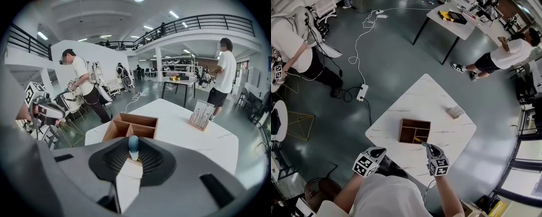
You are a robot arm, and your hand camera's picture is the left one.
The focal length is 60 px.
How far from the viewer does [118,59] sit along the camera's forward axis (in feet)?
10.232

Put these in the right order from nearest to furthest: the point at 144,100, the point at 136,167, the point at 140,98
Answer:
the point at 136,167
the point at 144,100
the point at 140,98

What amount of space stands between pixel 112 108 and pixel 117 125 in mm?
2017

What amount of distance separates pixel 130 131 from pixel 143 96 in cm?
246.6

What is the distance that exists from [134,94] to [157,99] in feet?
3.722

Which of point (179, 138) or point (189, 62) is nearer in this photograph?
point (179, 138)

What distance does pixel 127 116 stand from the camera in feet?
1.019

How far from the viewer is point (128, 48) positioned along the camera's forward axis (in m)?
4.244

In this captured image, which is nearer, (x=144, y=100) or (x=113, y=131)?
(x=113, y=131)

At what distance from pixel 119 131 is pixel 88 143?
0.210 metres

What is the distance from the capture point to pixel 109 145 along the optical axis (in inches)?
2.80

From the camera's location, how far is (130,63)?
4.859 metres

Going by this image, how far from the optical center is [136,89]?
3.527m

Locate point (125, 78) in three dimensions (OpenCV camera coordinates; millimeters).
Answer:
(-502, -1506, 3019)

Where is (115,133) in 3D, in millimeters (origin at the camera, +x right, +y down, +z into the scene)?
(-95, 121, 301)

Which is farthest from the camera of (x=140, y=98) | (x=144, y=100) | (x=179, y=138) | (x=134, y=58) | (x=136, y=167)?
(x=134, y=58)

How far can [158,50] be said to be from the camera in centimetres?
312.9

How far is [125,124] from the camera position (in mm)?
264

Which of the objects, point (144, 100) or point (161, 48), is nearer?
point (144, 100)

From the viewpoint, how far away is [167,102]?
0.545 meters

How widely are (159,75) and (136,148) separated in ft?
15.851

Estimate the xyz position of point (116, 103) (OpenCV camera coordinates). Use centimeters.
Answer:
(-71.2, -17.1, 241.2)
